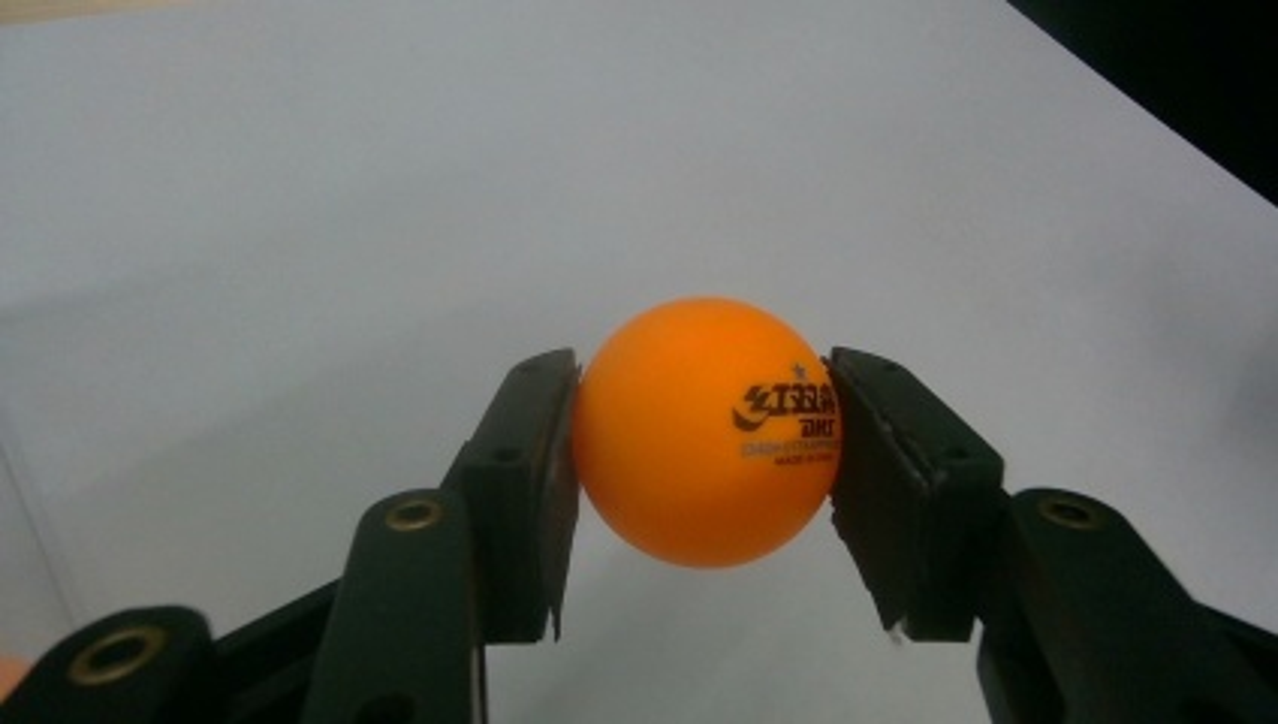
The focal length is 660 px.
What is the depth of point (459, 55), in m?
0.27
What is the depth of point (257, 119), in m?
0.22
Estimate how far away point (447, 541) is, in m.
0.06
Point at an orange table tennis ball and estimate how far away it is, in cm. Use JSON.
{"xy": [706, 432], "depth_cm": 7.1}
